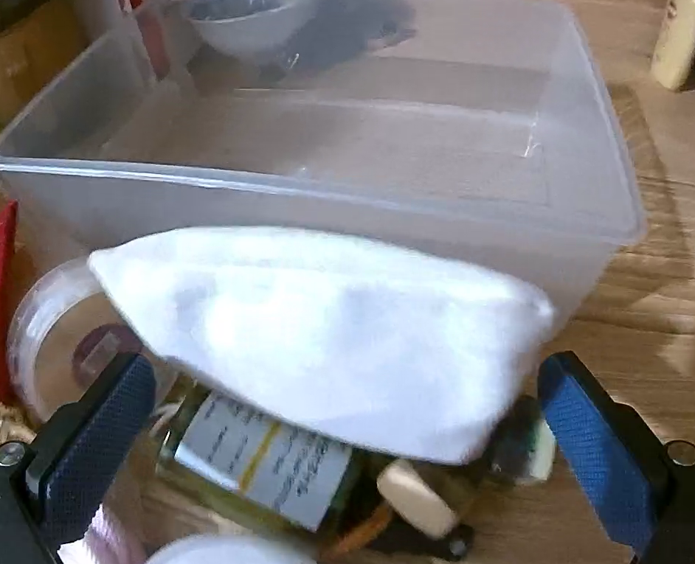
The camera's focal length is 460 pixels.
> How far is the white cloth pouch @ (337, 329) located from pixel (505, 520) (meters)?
roughly 0.100 m
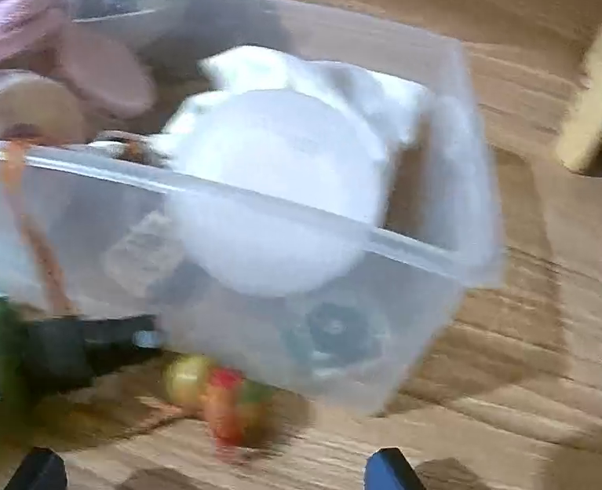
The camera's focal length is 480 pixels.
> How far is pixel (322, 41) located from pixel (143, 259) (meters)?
roughly 0.152 m
